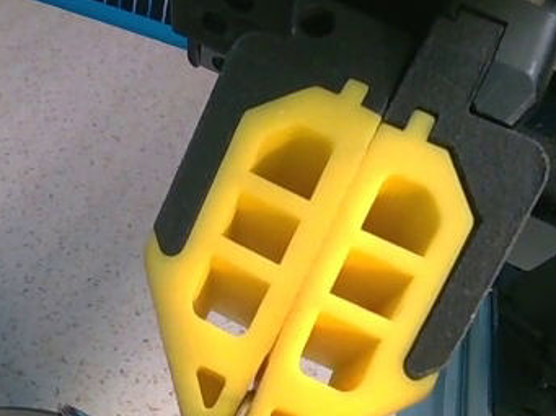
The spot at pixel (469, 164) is 225 mm above the table.
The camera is 268 mm above the table.
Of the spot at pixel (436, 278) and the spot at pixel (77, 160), the spot at pixel (77, 160) is lower.
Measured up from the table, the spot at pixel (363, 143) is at 224 mm.
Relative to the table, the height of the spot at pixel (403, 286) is 209 mm.
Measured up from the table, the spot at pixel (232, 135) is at 219 mm.
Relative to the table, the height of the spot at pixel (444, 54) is 237 mm.
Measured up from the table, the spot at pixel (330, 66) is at 231 mm.
